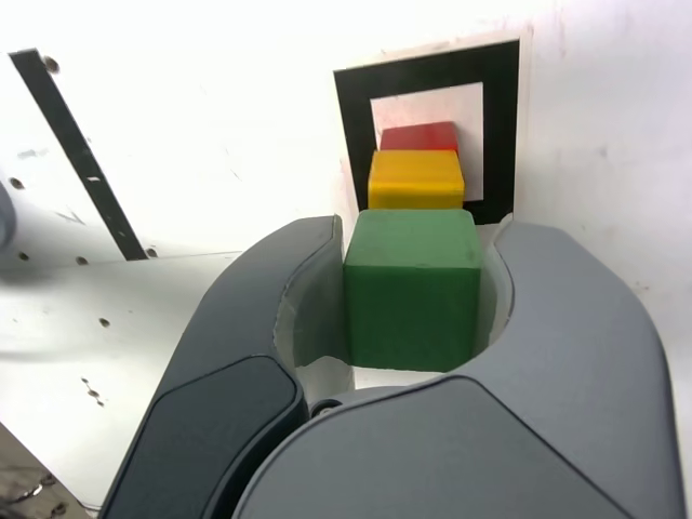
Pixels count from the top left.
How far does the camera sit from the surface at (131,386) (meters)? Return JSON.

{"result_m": 0.424}

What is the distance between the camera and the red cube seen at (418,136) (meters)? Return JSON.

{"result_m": 0.233}

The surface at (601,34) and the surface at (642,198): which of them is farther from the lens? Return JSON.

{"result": "surface at (642,198)"}

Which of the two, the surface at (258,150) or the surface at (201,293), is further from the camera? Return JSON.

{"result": "surface at (201,293)"}

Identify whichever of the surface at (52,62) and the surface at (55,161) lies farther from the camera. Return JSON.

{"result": "surface at (55,161)"}

